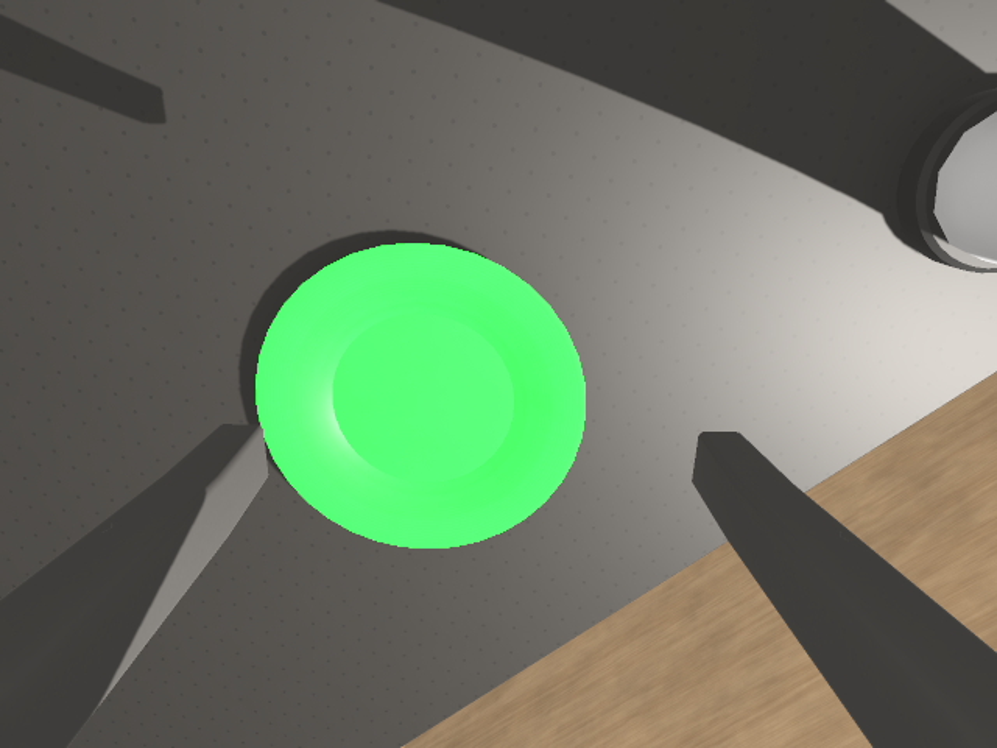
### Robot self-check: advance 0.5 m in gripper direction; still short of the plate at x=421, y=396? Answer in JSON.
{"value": false}

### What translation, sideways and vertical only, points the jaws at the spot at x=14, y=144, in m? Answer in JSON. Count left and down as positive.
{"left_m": 0.246, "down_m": -0.066}

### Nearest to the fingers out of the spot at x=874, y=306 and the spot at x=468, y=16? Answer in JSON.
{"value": "spot at x=468, y=16"}

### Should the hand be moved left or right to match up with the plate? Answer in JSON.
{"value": "left"}

